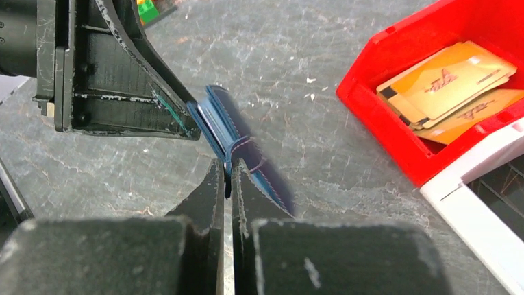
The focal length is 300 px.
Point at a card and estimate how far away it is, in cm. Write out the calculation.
Position in the image: (498, 99)
Endpoints: (428, 139), (518, 90)
Apparent size = √((518 - 428)² + (139 - 90)²) = 102 px
True size ≈ 8.5 cm
Depth = focal length × true size / apparent size = 300 × 8.5 / 102 = 25.0 cm
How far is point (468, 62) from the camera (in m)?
0.284
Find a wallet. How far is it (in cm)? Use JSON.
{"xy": [220, 121], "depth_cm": 17.8}
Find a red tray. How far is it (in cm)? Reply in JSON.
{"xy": [478, 15], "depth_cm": 28.1}
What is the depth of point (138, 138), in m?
0.404
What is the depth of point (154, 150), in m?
0.383
